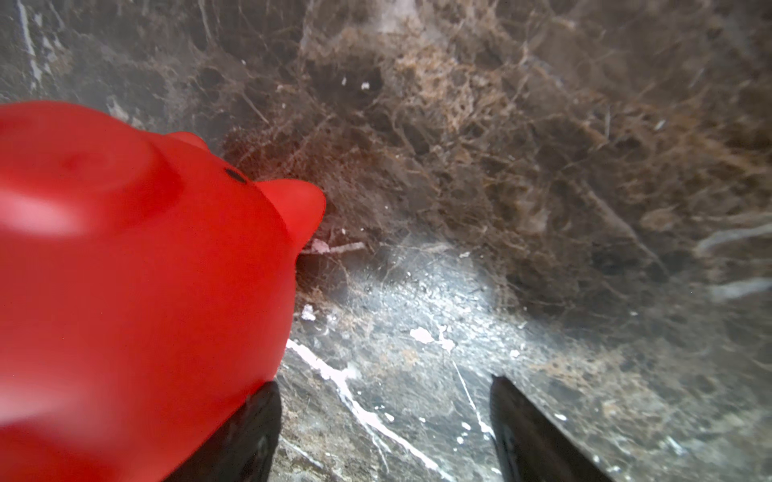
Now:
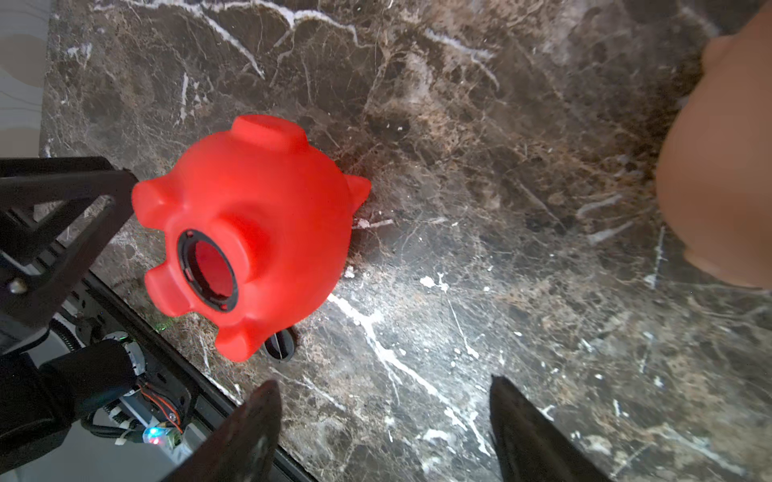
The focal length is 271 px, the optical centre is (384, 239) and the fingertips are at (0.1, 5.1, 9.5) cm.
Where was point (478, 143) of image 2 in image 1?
[512, 111]
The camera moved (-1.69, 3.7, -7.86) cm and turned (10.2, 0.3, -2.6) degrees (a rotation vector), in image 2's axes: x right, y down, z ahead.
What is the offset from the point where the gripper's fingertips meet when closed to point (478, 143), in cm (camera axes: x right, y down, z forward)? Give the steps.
Match in image 1: (512, 111)
Lens distortion: small
Without the rotation = (512, 111) rotated by (-10.2, -0.3, 2.6) degrees = (507, 172)
Parallax in x = 507 - 478 = 29 px
Pixels from centre = 507 - 384 = 123 px
Depth = (focal length * move right - pixels from centre * move ahead) / parallax = (271 * (-1.69) - 123 * (-7.86)) / 29 = (-457.99 - (-966.78)) / 29 = 508.79 / 29 = 17.5 cm
Right of the camera ≈ 6.1 cm
Down from the camera ≈ -5.9 cm
Offset = (right, down, depth) - fingertips = (6.1, -5.9, 17.5) - (0.1, 5.1, 9.5) = (6.0, -11.0, 8.0) cm
Would closing now pinch that exact spot? no
